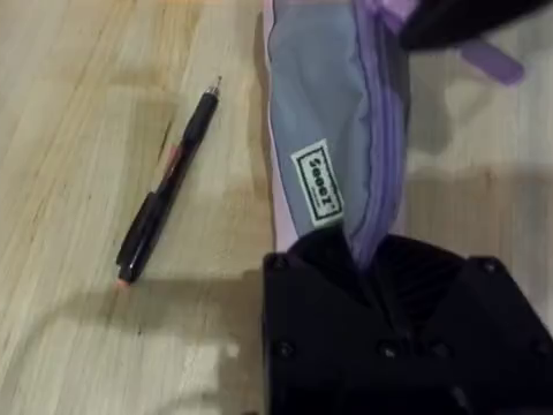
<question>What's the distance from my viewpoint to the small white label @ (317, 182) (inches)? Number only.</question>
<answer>7.8</answer>
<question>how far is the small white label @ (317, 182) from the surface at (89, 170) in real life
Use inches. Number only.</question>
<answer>5.7</answer>
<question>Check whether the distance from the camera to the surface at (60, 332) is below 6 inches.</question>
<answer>no</answer>
